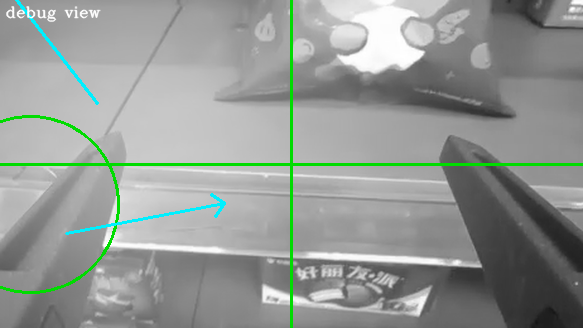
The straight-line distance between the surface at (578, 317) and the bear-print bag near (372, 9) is 242 mm.
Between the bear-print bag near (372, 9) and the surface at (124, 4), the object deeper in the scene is the surface at (124, 4).
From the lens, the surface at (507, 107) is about 304 mm away.
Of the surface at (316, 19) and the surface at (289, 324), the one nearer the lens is the surface at (316, 19).
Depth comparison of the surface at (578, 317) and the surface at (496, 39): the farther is the surface at (496, 39).
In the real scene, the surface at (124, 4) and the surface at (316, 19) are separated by 287 mm, point to point.
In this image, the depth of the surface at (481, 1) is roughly 273 mm.
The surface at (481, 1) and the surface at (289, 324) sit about 523 mm from each other.
